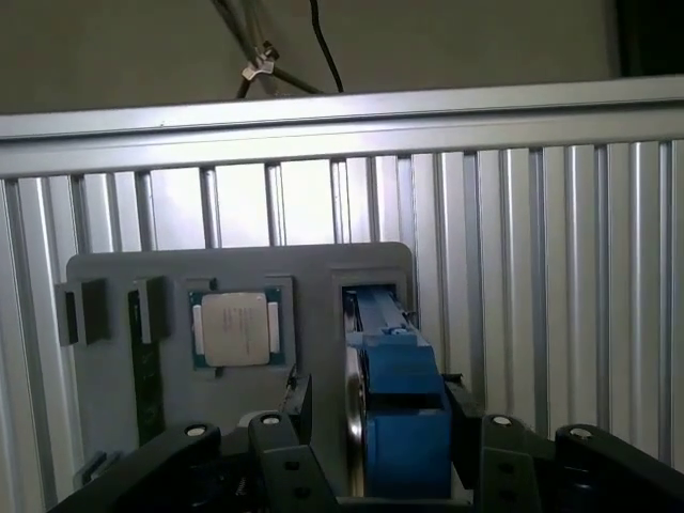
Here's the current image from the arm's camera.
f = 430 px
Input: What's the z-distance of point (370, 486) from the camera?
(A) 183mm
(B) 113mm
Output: B
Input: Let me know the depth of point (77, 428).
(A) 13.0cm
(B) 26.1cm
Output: B
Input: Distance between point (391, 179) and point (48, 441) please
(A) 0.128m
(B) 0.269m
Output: B
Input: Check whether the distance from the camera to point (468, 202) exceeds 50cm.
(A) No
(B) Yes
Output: A
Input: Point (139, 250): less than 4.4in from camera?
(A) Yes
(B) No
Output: B
